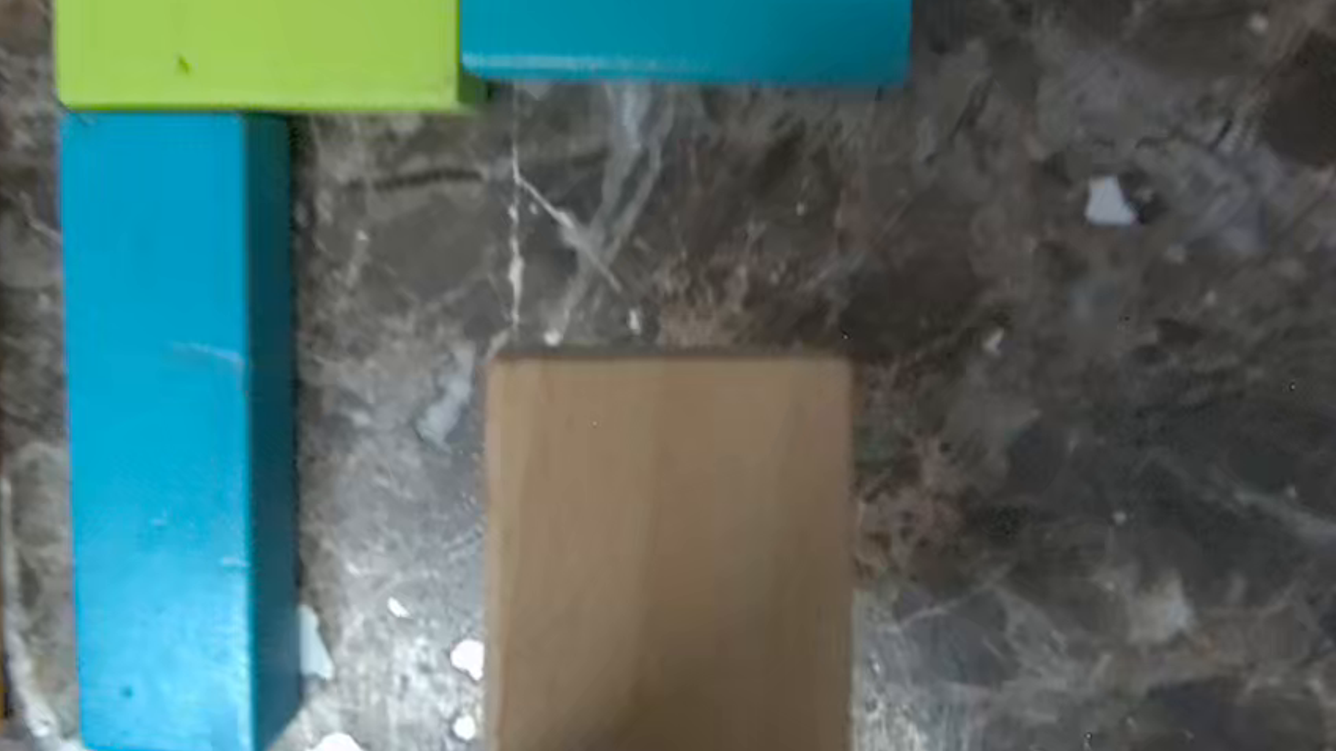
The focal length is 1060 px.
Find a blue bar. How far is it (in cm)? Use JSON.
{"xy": [166, 183], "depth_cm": 15.3}
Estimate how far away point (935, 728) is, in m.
0.159
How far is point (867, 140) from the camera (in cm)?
15.4
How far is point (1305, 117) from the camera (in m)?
0.146
